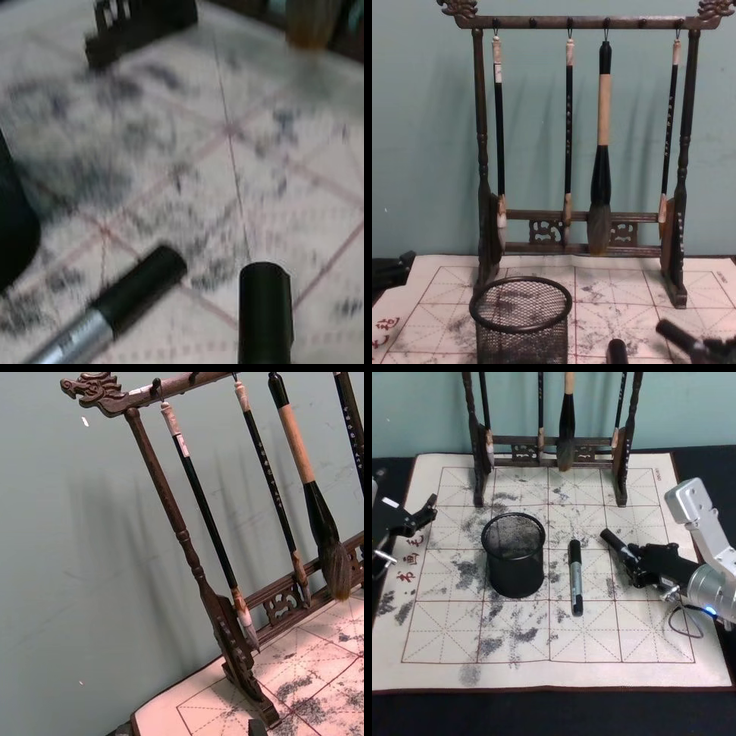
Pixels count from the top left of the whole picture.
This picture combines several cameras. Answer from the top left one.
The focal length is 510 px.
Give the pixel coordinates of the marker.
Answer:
(265, 305)

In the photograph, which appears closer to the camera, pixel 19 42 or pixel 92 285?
pixel 92 285

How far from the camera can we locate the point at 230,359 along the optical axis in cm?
19.1

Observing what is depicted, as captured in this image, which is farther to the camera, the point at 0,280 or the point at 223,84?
the point at 223,84

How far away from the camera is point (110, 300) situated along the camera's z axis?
20.1cm

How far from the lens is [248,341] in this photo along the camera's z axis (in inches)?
6.18

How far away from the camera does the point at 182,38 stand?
1.165ft

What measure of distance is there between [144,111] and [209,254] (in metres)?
0.111

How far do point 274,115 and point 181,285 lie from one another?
0.406 feet

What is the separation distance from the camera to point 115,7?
1.198 feet

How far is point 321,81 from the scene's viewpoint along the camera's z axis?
1.025ft

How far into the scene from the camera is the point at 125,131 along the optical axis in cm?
29.1

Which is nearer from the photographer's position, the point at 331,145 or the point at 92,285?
the point at 92,285

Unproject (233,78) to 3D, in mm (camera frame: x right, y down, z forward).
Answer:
(32, -64, 320)

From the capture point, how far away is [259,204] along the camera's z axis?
0.246 meters

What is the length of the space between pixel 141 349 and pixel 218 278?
4.5 cm

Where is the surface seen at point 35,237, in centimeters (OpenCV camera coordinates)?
(-6.8, 2.6, 24.6)

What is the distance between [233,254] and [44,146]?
0.126 metres
